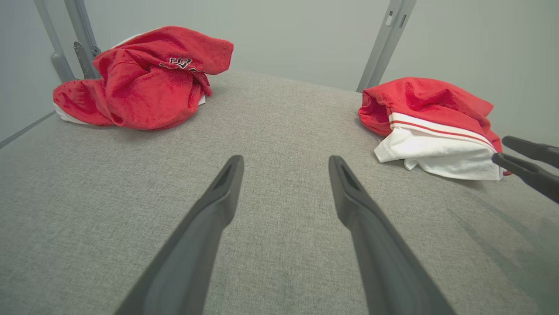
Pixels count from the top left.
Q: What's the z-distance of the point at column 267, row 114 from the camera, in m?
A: 0.298 metres
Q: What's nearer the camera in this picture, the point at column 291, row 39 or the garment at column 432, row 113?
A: the garment at column 432, row 113
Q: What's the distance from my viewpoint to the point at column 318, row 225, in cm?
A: 18.7 centimetres
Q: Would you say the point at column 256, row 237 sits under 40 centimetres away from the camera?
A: yes
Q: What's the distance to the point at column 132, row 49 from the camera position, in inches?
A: 9.1 inches
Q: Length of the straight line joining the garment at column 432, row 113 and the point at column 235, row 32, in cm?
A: 57.5 centimetres
